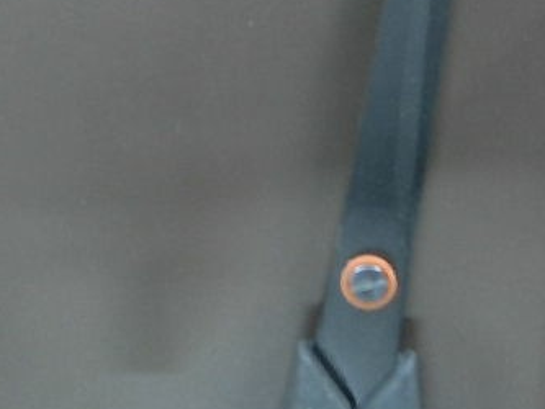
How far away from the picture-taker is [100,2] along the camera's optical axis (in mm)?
145

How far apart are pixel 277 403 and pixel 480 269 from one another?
0.050 metres

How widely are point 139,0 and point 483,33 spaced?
0.065m

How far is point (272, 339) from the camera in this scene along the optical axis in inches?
6.17

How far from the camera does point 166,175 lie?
5.96 inches

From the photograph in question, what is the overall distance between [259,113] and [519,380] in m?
0.074

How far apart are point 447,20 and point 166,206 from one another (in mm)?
65

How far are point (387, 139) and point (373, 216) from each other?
0.049 ft

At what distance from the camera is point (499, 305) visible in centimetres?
15.0

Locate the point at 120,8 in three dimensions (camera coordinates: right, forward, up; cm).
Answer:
(-2.9, 14.5, 3.8)

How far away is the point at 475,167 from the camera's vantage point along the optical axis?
14.5 cm

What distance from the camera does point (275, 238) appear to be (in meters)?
0.152

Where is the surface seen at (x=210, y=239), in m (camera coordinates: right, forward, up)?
(-0.013, 0.153, -0.007)

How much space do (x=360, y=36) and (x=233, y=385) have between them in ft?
0.248

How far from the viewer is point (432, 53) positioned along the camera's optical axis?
139mm

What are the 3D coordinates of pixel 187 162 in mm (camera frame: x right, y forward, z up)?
(-17, 150, 8)

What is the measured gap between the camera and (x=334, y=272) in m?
0.149

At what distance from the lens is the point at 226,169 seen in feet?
0.492
